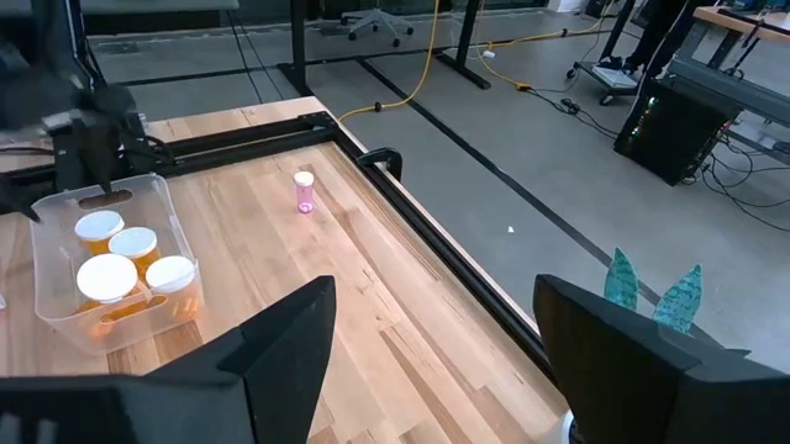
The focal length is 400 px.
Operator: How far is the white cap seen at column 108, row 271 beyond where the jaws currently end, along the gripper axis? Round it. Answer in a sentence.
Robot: The forward offset of the white cap seen at column 108, row 271 from the gripper's fingertips along the gripper's axis is 9 in.
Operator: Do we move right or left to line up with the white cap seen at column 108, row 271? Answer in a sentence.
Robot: The lateral correction needed for the white cap seen at column 108, row 271 is to the left.
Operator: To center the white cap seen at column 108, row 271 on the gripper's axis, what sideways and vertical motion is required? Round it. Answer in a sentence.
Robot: To center the white cap seen at column 108, row 271 on the tool axis, the gripper moves 12 in to the left and 5 in down.
